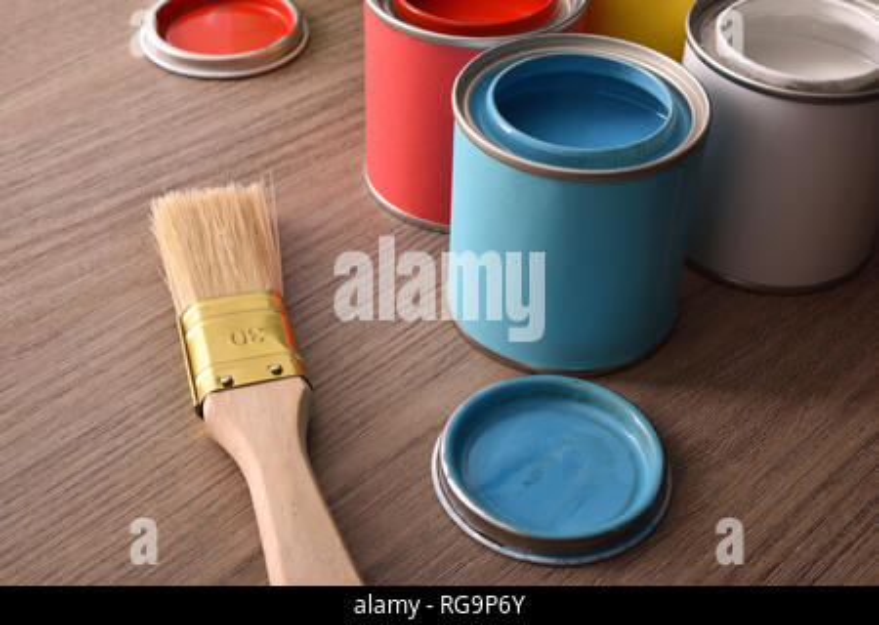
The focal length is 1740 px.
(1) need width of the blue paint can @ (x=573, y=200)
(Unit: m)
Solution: I'd say 0.068 metres.
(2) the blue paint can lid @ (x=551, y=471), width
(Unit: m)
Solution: roughly 0.065 metres
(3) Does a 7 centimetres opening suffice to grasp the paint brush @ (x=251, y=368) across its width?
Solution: Yes.
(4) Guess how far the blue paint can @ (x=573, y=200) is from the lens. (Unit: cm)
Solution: It's about 47.7 centimetres away.
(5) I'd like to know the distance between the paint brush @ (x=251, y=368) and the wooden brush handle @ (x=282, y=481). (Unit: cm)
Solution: ~4.0 centimetres
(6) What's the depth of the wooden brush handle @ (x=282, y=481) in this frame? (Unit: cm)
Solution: The camera is 46.1 centimetres from the wooden brush handle @ (x=282, y=481).
